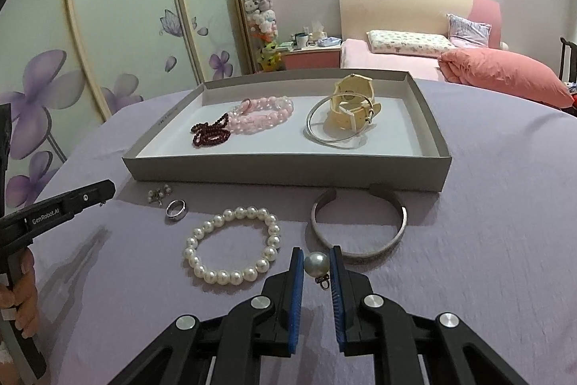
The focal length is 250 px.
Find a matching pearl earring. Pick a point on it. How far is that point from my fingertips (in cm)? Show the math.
Where the fingertips would meet: at (318, 261), depth ≈ 12.9 cm
Matching pearl earring: at (316, 265), depth ≈ 11.5 cm
Ahead = object depth − fingertip depth = 11.5 − 12.9 = -1.4 cm
Right of the fingertips ≈ -0.1 cm
Down from the fingertips ≈ -0.2 cm
Distance = √(ahead² + right² + down²) = √((-1.4)² + (-0.1)² + (-0.2)²) = 1.4 cm
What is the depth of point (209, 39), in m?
1.39
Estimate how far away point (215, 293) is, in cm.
14.2
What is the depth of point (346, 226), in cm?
17.2
